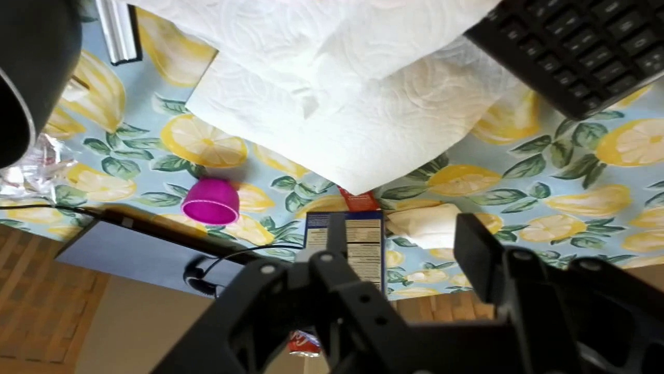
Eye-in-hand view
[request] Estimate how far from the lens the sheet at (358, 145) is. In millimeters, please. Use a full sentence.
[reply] From the lens, the sheet at (358, 145) is about 317 millimeters away.
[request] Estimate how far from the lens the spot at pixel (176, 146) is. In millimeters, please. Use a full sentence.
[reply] From the lens, the spot at pixel (176, 146) is about 358 millimeters away.
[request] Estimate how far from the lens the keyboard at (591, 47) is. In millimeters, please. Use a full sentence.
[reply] From the lens, the keyboard at (591, 47) is about 214 millimeters away.
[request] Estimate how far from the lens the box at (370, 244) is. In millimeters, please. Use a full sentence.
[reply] From the lens, the box at (370, 244) is about 412 millimeters away.
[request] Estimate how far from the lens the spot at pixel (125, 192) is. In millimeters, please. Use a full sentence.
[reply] From the lens, the spot at pixel (125, 192) is about 436 millimeters away.
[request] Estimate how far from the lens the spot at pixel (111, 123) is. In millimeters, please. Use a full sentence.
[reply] From the lens, the spot at pixel (111, 123) is about 330 millimeters away.
